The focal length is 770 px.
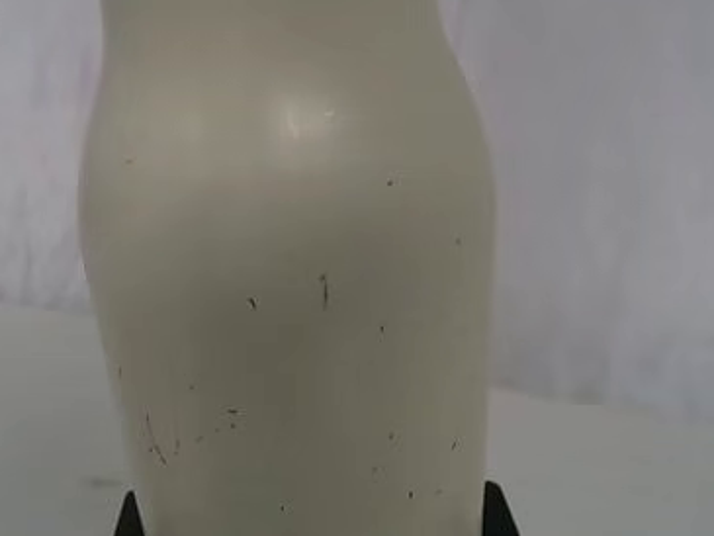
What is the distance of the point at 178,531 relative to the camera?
135 mm

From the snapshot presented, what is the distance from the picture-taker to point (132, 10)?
10.1 cm

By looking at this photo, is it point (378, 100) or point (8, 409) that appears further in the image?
point (8, 409)

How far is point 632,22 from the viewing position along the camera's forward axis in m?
0.456

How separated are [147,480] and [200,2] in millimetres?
83

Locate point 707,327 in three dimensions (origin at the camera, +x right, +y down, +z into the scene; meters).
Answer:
(0.220, 0.038, 0.507)

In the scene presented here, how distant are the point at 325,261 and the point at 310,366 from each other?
0.017m

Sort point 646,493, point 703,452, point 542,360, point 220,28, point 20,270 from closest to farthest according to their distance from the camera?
point 220,28 → point 646,493 → point 703,452 → point 542,360 → point 20,270

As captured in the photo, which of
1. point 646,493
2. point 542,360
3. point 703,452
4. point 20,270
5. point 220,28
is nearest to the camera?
point 220,28

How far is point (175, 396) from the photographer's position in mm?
118

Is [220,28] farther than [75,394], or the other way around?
[75,394]

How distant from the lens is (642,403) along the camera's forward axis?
0.535m

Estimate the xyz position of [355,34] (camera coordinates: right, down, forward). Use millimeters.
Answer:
(0, -31, 101)

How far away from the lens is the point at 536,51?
18.62 inches

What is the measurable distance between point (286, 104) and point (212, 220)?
0.018m

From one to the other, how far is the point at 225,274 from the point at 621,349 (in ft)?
1.524

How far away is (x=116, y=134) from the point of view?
10.7cm

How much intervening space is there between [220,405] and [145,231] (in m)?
0.030

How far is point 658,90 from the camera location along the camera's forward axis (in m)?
0.466

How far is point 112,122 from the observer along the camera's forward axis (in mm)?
108

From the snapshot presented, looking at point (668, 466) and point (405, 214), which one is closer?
point (405, 214)

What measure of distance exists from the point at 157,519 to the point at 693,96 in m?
0.424

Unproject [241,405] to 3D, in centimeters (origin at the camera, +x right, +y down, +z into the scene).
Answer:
(-1.8, 2.1, 11.6)
